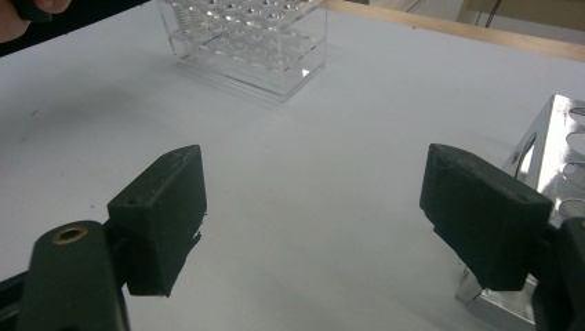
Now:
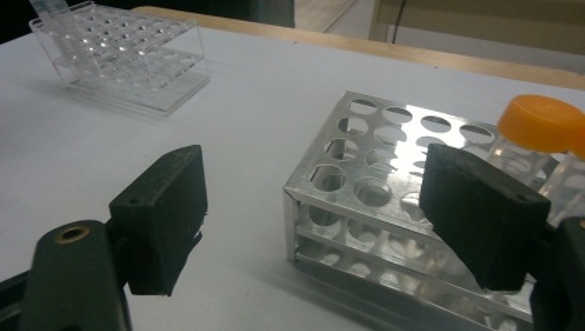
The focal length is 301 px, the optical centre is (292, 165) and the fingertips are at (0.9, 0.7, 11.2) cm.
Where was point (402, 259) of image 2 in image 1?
out of view
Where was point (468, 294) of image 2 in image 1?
out of view
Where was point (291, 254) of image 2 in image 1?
[465, 292]
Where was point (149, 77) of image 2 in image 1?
[267, 58]
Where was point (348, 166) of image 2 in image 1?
out of view
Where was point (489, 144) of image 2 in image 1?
out of view
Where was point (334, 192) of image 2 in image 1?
out of view
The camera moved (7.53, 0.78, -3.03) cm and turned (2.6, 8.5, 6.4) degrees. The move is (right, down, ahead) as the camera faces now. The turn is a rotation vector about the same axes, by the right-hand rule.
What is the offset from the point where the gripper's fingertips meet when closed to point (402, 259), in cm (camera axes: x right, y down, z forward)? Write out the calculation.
Same point in image 1: out of view, so can't triangulate
Estimated depth ≈ 15.3 cm
Right of the camera = (x − centre x) × depth ÷ focal length = (402 − 292) × 15.3 ÷ 301 = 5.6 cm
Down from the camera = (y − centre y) × depth ÷ focal length = (259 − 165) × 15.3 ÷ 301 = 4.8 cm
From the fingertips = (right, down, depth) − fingertips = (5.6, 4.8, 15.3) − (0.9, 0.7, 11.2) = (4.7, 4.1, 4.1) cm
Between the fingers? no
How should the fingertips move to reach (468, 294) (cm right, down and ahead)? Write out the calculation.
Same point in image 1: out of view, so can't triangulate
Estimated depth ≈ 14.2 cm
Right of the camera = (x − centre x) × depth ÷ focal length = (468 − 292) × 14.2 ÷ 301 = 8.3 cm
Down from the camera = (y − centre y) × depth ÷ focal length = (294 − 165) × 14.2 ÷ 301 = 6.1 cm
From the fingertips = (right, down, depth) − fingertips = (8.3, 6.1, 14.2) − (0.9, 0.7, 11.2) = (7.4, 5.4, 3.0) cm
Between the fingers? no
